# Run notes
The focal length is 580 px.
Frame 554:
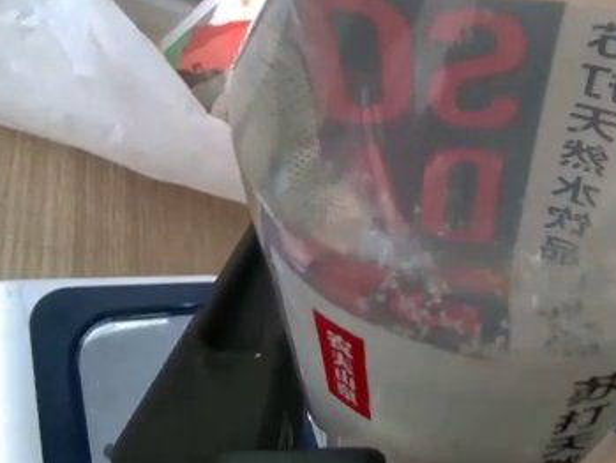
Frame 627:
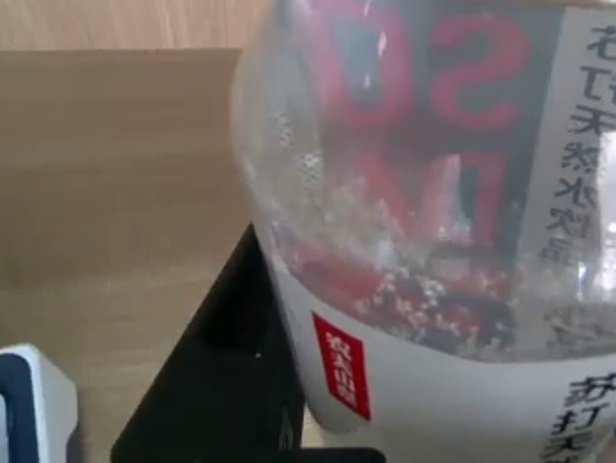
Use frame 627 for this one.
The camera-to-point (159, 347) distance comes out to 37.7cm.
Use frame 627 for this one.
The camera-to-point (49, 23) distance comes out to 47.4cm.
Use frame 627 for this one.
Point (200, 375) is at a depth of 8.0cm.
